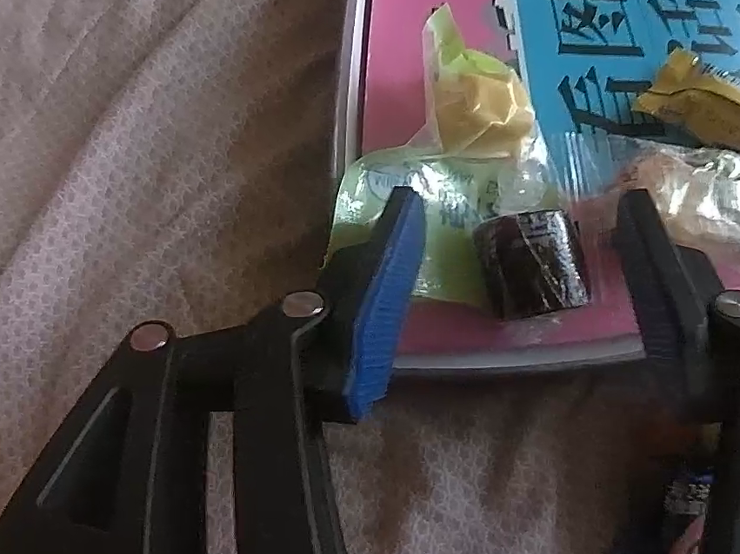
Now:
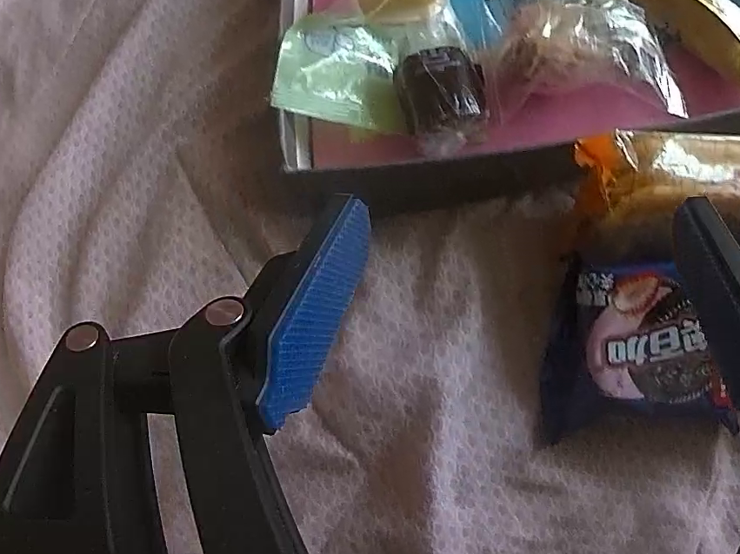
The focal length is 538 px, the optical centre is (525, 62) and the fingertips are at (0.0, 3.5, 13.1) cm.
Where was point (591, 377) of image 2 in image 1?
out of view
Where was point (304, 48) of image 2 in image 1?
[368, 191]
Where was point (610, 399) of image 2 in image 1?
out of view
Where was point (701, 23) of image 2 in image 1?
out of view
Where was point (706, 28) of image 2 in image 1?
out of view
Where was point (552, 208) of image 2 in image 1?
[642, 394]
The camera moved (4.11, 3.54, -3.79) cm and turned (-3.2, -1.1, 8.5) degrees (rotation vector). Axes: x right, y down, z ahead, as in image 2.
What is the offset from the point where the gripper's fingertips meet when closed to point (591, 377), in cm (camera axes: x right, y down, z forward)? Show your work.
In image 1: out of view, so can't triangulate
Depth ≈ 13.4 cm
Right of the camera ≈ 1.9 cm
Down from the camera ≈ 9.0 cm
Offset = (right, down, depth) − fingertips = (1.9, 9.0, 13.4) − (0.0, 3.5, 13.1) = (1.9, 5.5, 0.3) cm
If I closed now, would that point be between the fingertips? no
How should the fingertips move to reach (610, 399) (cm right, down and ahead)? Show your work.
In image 1: out of view, so can't triangulate
Depth ≈ 13.2 cm
Right of the camera ≈ 2.5 cm
Down from the camera ≈ 9.8 cm
Offset = (right, down, depth) − fingertips = (2.5, 9.8, 13.2) − (0.0, 3.5, 13.1) = (2.5, 6.3, 0.1) cm
If I closed now, would that point be between the fingertips? no
